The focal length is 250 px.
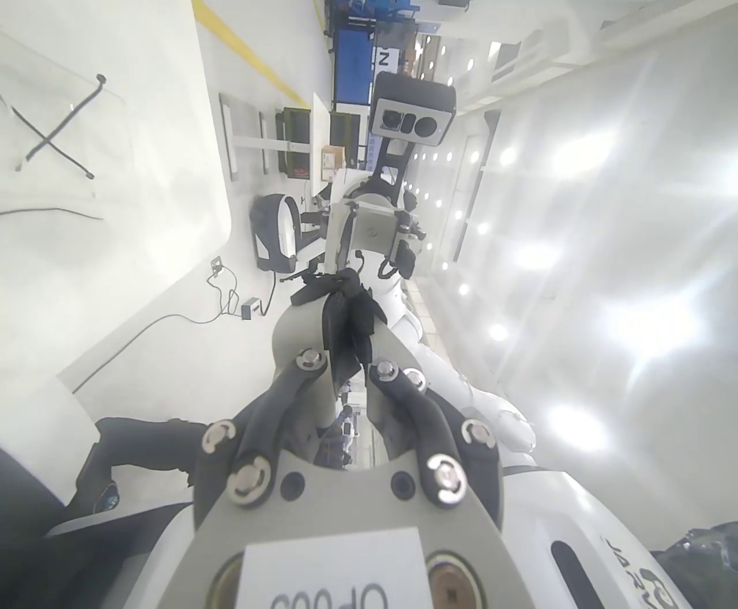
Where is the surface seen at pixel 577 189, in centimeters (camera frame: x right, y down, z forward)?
(334.0, -169.4, 385.9)

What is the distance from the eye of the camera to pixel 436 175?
652.4 cm

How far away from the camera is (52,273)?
22.1 cm

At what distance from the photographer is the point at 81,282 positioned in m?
0.246

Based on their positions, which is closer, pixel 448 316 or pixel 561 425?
pixel 561 425

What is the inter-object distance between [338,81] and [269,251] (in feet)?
14.834

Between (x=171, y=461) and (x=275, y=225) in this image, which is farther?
(x=275, y=225)

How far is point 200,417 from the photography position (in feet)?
5.460

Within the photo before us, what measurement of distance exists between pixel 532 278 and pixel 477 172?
8.713 feet

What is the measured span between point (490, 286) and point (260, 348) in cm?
452.8

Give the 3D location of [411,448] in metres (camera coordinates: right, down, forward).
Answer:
(0.015, 0.039, 0.070)

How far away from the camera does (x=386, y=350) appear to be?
3.95 inches

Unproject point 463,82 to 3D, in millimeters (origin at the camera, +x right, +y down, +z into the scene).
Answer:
(2314, -4686, 5489)

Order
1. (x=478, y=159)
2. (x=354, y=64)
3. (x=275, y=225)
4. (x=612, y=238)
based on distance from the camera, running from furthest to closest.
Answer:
(x=478, y=159) > (x=354, y=64) > (x=612, y=238) > (x=275, y=225)

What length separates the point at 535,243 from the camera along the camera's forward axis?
14.411ft

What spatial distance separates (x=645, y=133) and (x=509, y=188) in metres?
1.766

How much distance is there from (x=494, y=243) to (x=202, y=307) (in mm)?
5240

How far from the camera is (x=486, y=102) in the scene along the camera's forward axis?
5.265m

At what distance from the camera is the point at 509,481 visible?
0.375m

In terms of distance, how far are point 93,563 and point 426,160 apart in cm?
756.4

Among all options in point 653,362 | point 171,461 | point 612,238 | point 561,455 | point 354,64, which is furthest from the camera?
point 354,64

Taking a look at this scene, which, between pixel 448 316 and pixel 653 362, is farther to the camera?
pixel 448 316

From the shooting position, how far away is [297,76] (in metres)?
3.090
